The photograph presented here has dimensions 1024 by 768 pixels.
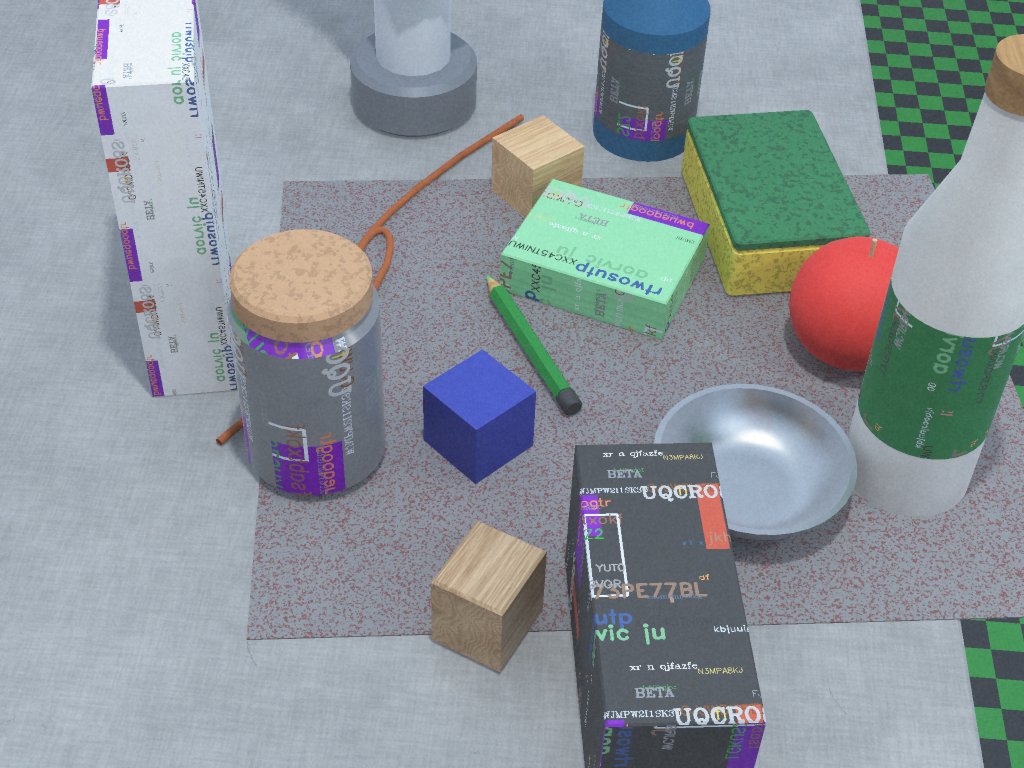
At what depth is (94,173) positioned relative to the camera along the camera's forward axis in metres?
0.873

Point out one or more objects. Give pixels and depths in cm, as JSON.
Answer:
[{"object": "block", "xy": [488, 595], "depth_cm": 61.7}]

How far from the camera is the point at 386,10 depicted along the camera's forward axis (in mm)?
866

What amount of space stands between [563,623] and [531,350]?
0.534ft

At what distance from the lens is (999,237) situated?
0.599 m

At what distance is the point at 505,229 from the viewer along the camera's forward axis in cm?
84.7

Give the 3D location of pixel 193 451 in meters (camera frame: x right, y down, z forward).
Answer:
(-0.152, 0.032, 0.725)

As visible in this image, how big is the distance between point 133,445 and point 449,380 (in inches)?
6.14

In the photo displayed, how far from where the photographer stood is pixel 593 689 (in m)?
0.572

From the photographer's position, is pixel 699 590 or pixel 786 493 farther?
pixel 786 493

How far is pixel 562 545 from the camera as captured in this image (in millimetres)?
690

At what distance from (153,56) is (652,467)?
270mm

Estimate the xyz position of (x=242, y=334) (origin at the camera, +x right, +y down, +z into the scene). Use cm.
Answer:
(-11.4, -2.1, 64.4)

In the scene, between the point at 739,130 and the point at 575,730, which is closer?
the point at 575,730

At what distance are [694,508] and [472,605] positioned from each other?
9.8 cm

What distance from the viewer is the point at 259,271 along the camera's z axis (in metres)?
0.645

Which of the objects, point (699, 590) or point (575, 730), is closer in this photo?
point (699, 590)

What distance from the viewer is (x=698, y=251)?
80.8 cm
